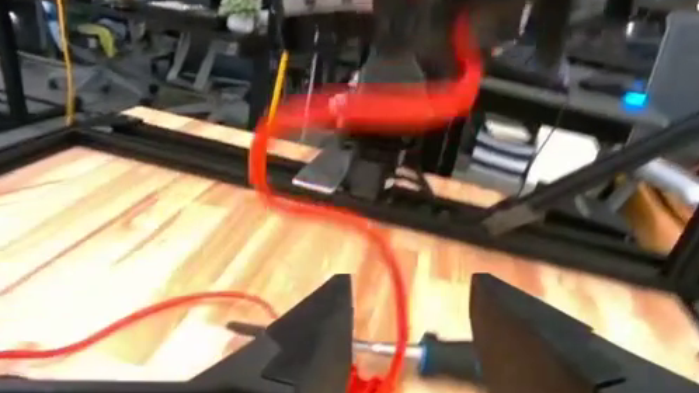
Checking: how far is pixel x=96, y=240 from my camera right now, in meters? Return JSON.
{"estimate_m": 0.408}
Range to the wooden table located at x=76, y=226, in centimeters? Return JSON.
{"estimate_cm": 42.1}
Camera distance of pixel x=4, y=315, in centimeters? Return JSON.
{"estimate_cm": 31.4}
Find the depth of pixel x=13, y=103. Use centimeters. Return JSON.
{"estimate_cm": 266.1}
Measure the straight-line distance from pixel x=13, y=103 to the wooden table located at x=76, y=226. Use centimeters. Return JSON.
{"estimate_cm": 285.5}
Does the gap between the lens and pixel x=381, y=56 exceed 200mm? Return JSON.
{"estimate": true}
